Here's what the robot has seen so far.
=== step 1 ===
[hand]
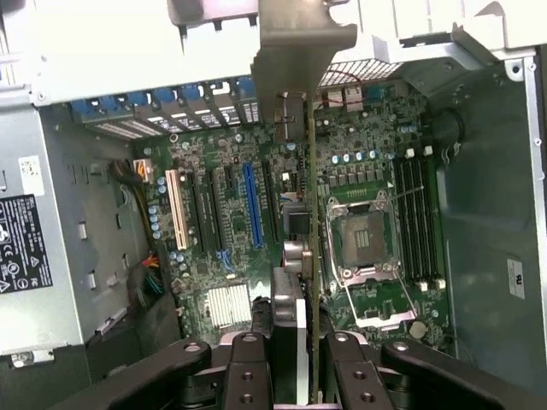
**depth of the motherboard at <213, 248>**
0.375 metres

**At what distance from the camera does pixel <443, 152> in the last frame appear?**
0.354 metres

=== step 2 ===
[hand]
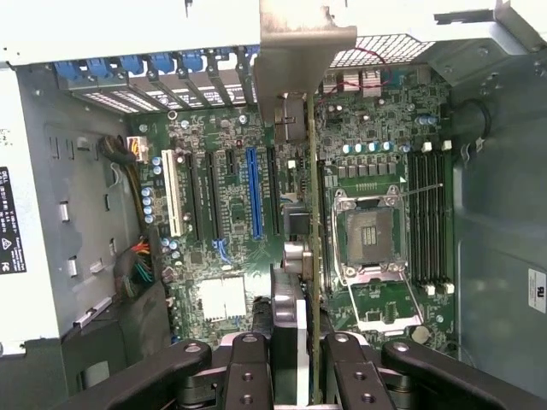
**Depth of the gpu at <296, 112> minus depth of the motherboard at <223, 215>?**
-0.224 metres

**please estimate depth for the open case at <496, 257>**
0.291 metres

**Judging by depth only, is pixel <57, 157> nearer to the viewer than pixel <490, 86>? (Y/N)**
Y

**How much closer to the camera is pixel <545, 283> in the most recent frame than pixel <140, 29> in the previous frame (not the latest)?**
0.138 metres

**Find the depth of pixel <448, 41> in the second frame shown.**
0.207 metres

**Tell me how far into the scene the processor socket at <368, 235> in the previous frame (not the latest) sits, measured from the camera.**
0.376 metres

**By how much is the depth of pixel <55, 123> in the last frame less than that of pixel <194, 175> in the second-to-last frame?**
0.142 metres

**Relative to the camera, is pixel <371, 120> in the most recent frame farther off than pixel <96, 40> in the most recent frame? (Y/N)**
Y

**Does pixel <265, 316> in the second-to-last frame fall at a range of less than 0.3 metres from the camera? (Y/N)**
Y

